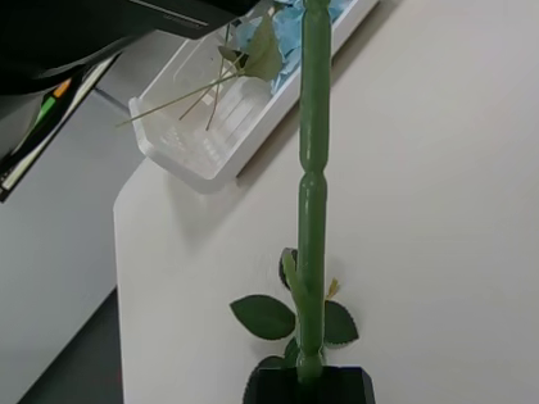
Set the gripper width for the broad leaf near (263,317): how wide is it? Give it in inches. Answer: 1.3
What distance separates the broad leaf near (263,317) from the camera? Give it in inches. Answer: 15.7
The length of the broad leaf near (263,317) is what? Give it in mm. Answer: 45
